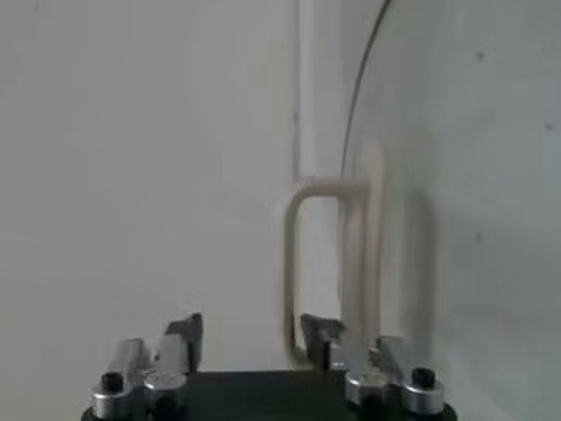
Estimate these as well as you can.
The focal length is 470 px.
Next, the distance between point (32,210) and the cream handle seen at (319,271).
=> 369 millimeters
Depth to the cream handle seen at (319,271), please.
=> 469 millimeters
What is the depth value of point (70,103)?
=> 556 millimeters
Along the camera's viewing axis, how much farther is point (30,107) than point (547,116)?
=> 398 millimeters
Find the distance between point (224,291) and the camera.
=> 604 millimeters
Which of point (476,201) and point (182,251) is at the greater distance from the camera?
=> point (182,251)
Next, the distance between point (70,103) and point (30,107).
=> 50 millimeters
distance from camera to point (32,210)?
=> 563 millimeters
